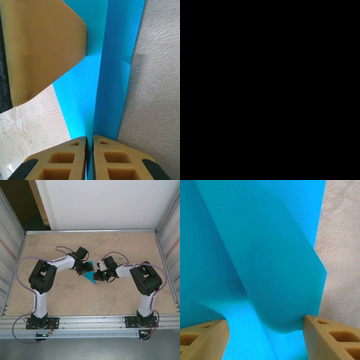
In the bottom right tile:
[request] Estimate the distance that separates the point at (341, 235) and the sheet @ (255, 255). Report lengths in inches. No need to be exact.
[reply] 3 in
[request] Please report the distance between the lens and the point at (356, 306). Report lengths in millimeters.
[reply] 159 mm
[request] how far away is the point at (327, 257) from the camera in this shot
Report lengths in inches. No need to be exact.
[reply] 4 in
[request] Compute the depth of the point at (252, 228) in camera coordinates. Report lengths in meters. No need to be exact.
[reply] 0.08 m
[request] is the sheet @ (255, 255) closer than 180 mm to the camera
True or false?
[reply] True
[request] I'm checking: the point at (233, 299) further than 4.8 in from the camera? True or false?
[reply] False
